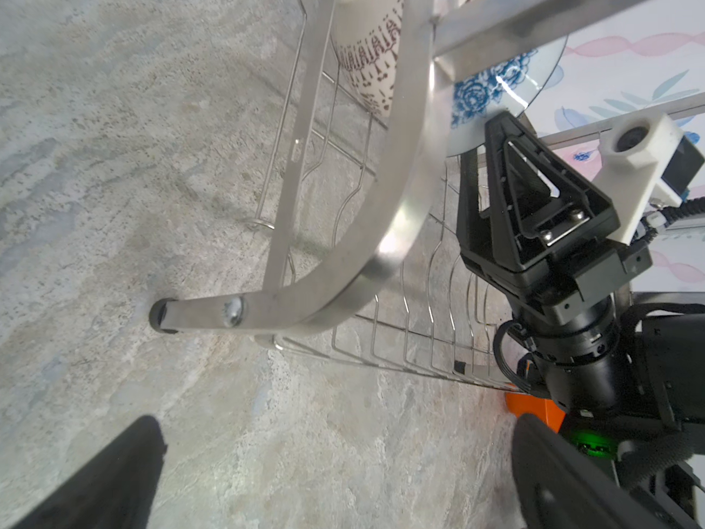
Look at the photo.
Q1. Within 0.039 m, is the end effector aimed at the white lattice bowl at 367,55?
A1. no

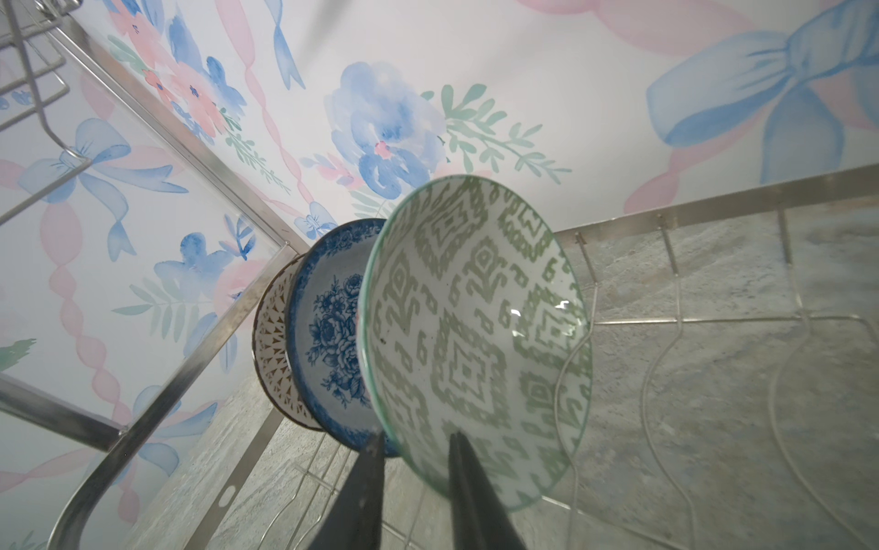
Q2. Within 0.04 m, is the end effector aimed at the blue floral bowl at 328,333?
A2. no

